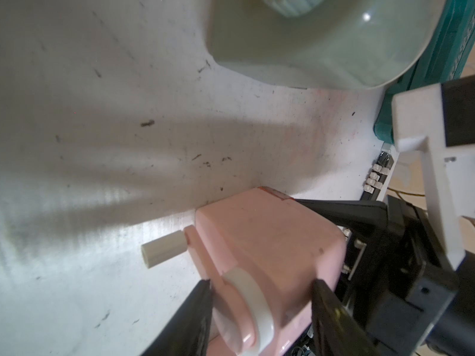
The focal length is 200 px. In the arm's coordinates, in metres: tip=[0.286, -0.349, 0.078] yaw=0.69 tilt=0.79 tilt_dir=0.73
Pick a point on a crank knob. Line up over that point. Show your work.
Crank knob: at (162, 253)
Going straight down, the gripper lands at: (261, 290)
Offset right in the image ~ -0.026 m
Offset up in the image ~ 0.005 m
Image right, in the arm's axes = (cos(yaw), sin(yaw)) = (cos(0.69), sin(0.69)) = (0.771, 0.637)
Image up, in the arm's axes = (-sin(yaw), cos(yaw)) = (-0.637, 0.771)
Move = offset right * image right + offset up * image up = -0.026 * (0.771, 0.637) + 0.005 * (-0.637, 0.771) = (-0.023, -0.013) m
Target = tip + move = (0.286, -0.349) + (-0.023, -0.013) = (0.263, -0.362) m
Distance to move = sqrt((-0.023)**2 + (-0.013)**2) = 0.026 m
Lined up before moving (within 0.02 m)? 0.026 >= 0.02, so no
